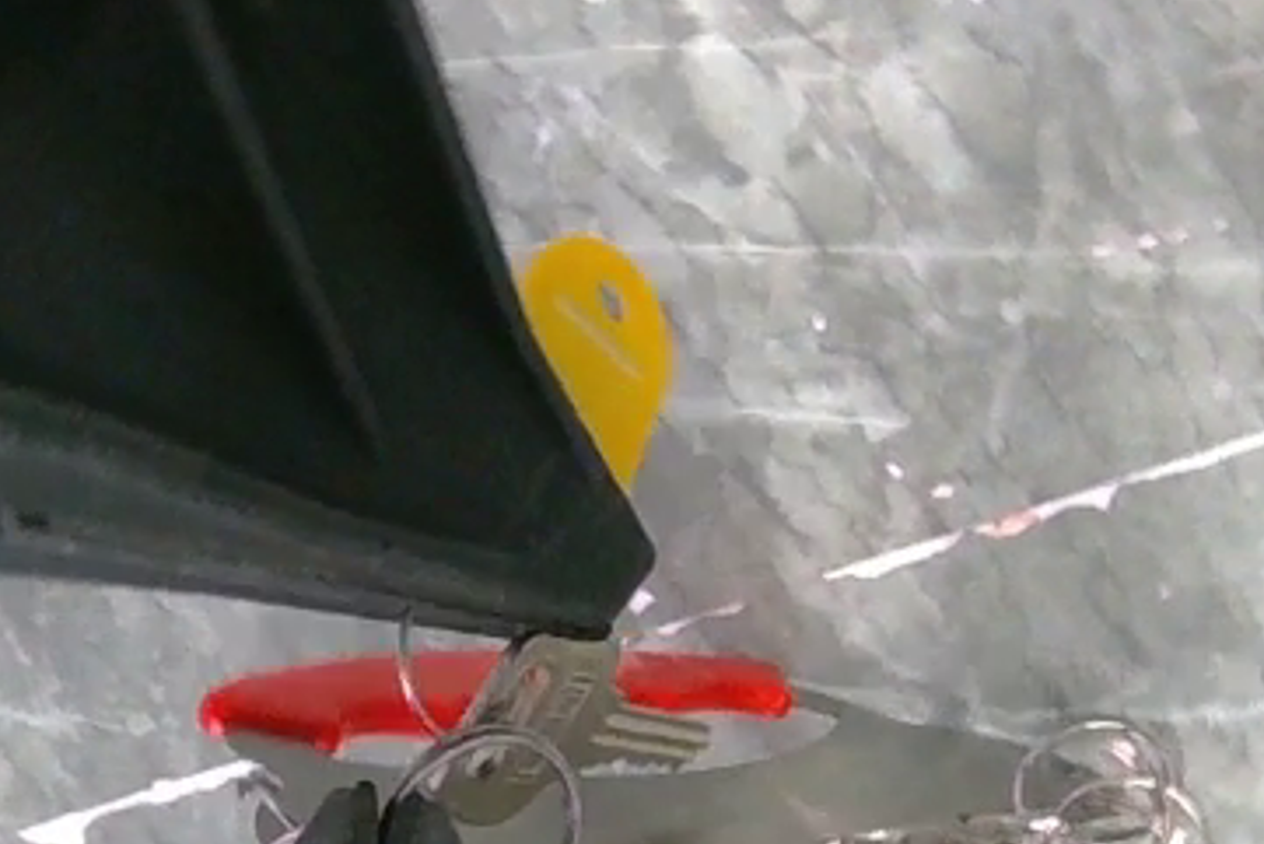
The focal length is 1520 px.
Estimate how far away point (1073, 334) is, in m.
0.247
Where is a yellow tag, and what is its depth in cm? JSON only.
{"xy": [589, 302], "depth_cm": 16.7}
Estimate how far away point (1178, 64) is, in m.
0.233
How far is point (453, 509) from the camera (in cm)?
13.8
